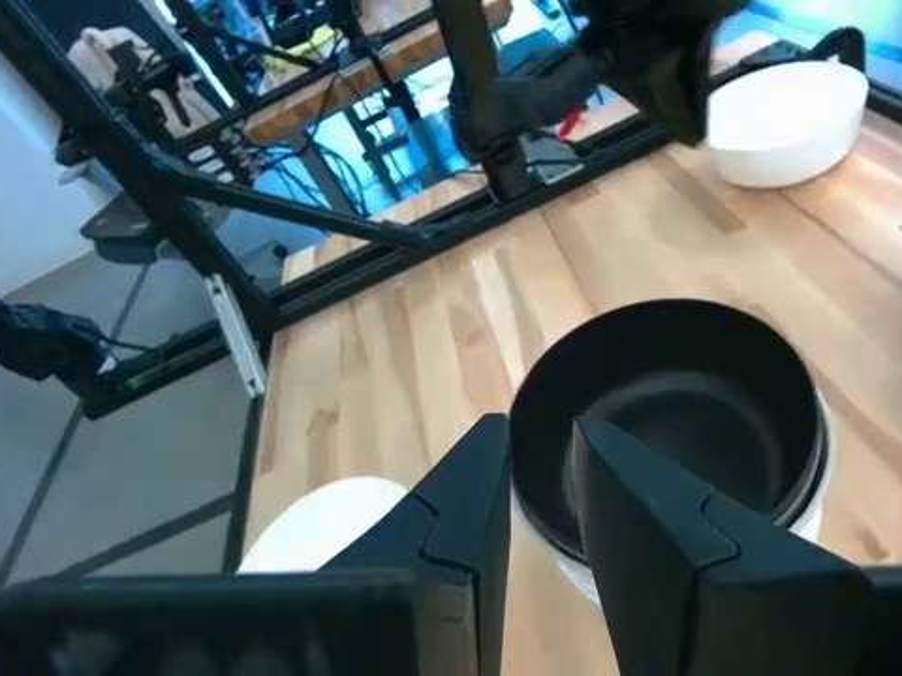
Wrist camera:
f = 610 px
- Sideways, where's the black bowl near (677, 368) compared to the fingertips? I need it in mm. Roughly is fine. Reply in plain English.
- Looks like 101 millimetres to the right.
- Is the gripper going to be short of the black bowl even after moving 600 millimetres in the direction it points?
- no
